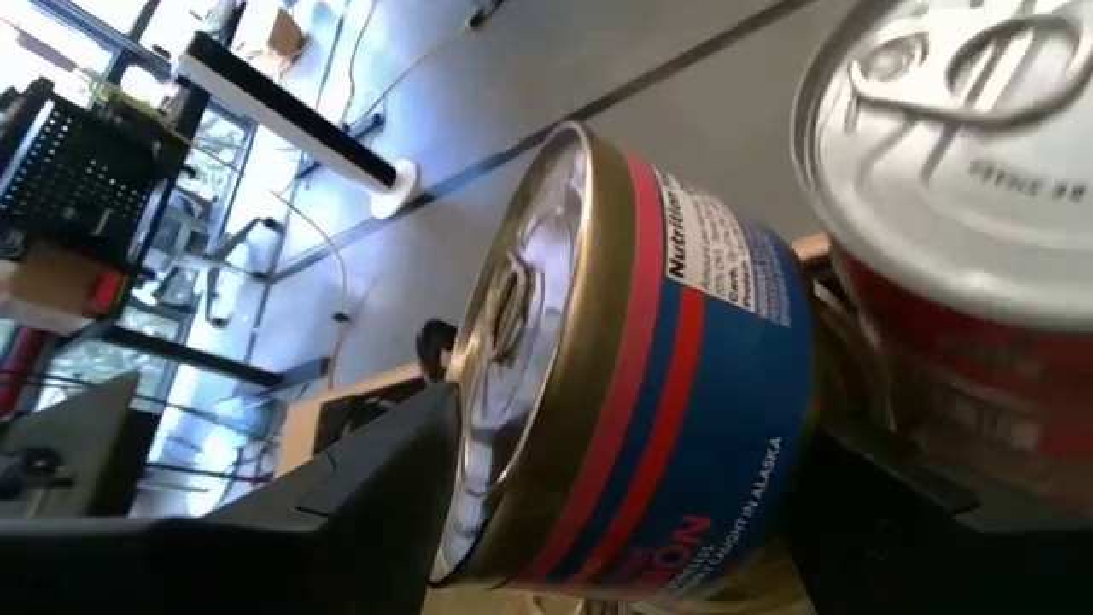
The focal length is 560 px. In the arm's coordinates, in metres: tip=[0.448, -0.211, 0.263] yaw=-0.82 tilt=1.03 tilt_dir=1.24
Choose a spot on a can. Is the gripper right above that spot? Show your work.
Can: pixel (632, 364)
Where the gripper would land: (608, 402)
Gap right in the image ≈ 0.022 m
Gap up in the image ≈ -0.007 m (measured in the arm's xy plane; from this camera angle, the point appears above the landing spot)
Image right, in the arm's axes = (cos(yaw), sin(yaw)) = (cos(-0.82), sin(-0.82)) = (0.682, -0.731)
Image up, in the arm's axes = (-sin(yaw), cos(yaw)) = (0.731, 0.682)
Move = gap right × image right + gap up × image up = 0.022 × (0.682, -0.731) + (-0.007) × (0.731, 0.682) = (0.010, -0.021) m
Goal = tip + move = (0.448, -0.211) + (0.010, -0.021) = (0.458, -0.232) m
Distance to move = √(0.010² + (-0.021)²) = 0.023 m
Lined up (within 0.02 m)? 0.023 ≥ 0.02, so no
